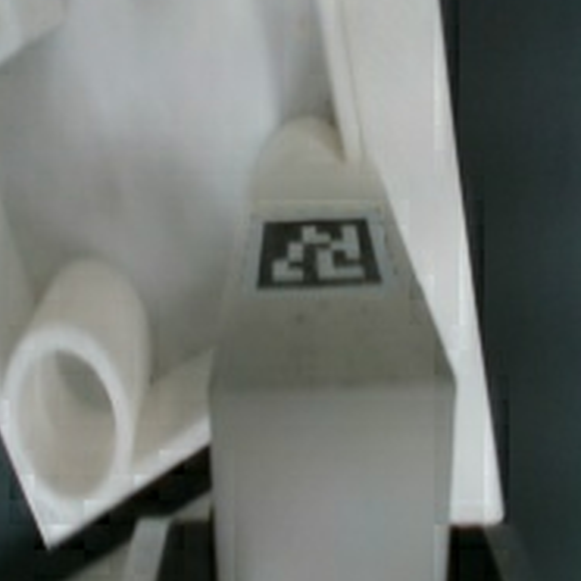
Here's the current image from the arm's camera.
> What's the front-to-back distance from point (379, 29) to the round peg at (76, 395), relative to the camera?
0.043 meters
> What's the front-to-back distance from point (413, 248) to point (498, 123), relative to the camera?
0.023 meters
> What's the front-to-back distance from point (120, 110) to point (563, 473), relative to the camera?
0.038 meters
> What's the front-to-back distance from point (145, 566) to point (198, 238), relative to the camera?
0.071 meters
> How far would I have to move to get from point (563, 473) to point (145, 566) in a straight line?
0.155 meters
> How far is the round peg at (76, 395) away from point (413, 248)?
0.105 meters
